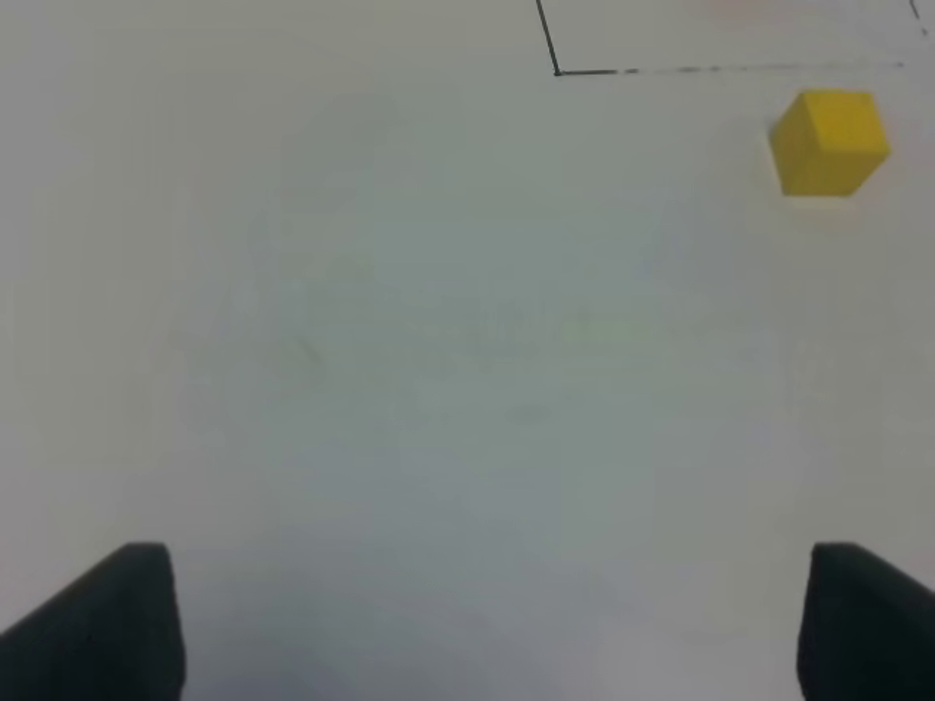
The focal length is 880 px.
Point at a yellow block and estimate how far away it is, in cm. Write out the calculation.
Location: (829, 142)
Endpoints: (770, 143), (887, 143)
Apparent size = 887 - 770 = 117 px
Physical size ≈ 6.0 cm
Depth = focal length * physical size / apparent size = 880 * 6.0 / 117 = 45.1 cm
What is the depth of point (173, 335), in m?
0.388
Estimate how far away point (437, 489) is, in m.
0.375
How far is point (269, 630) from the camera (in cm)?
34.0
